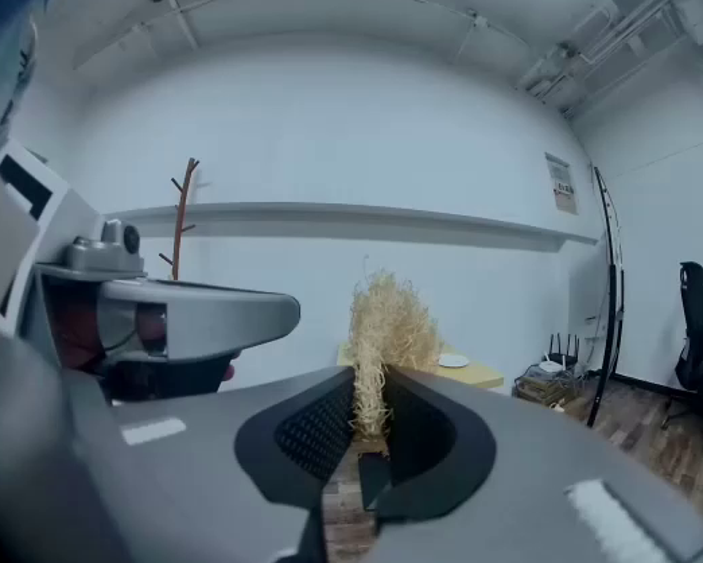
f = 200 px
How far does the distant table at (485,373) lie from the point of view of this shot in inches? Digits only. 25.1
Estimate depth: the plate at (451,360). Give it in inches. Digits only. 30.5
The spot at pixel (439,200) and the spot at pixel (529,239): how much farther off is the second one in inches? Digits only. 8.2
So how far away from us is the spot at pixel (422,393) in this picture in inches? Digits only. 2.9
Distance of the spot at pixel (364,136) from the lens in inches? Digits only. 40.3
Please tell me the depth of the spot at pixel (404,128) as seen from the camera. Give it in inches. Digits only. 41.0
